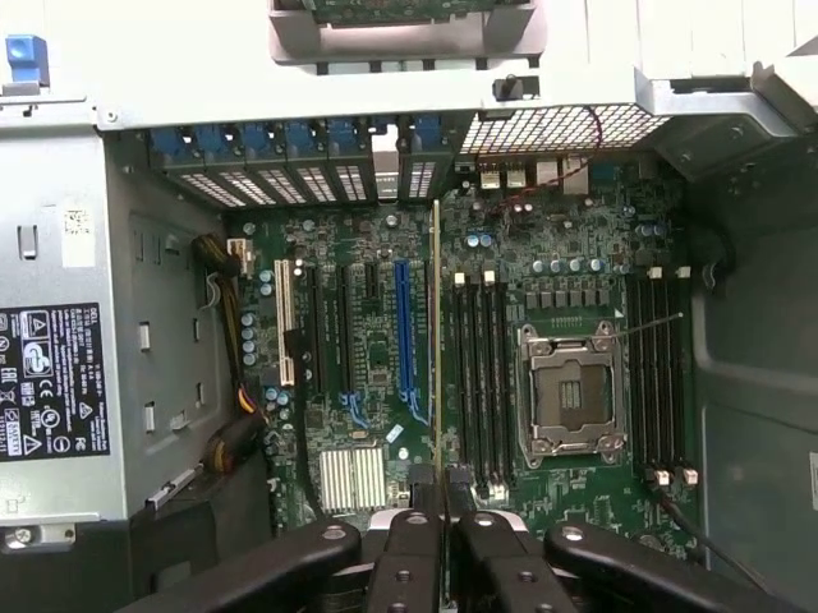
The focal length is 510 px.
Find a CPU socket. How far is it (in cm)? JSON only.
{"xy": [571, 408], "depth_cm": 35.9}
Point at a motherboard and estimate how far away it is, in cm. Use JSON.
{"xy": [557, 328], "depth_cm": 36.1}
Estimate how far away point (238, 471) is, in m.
0.289
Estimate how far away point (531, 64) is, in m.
0.379
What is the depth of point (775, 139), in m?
0.233
